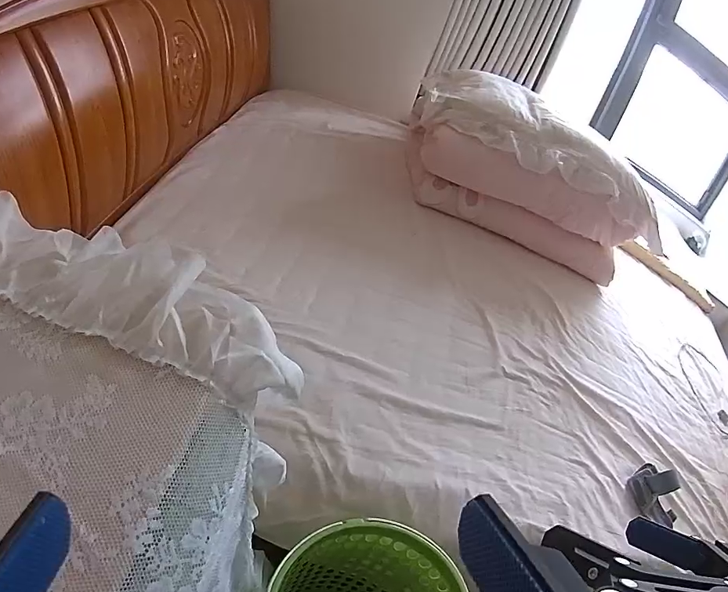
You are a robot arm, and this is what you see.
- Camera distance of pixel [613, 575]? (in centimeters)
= 14.8
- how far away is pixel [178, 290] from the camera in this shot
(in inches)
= 12.6
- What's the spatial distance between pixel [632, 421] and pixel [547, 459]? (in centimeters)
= 33.1
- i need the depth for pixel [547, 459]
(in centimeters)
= 76.7
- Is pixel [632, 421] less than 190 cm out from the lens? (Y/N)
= Y
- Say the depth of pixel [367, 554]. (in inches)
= 23.1
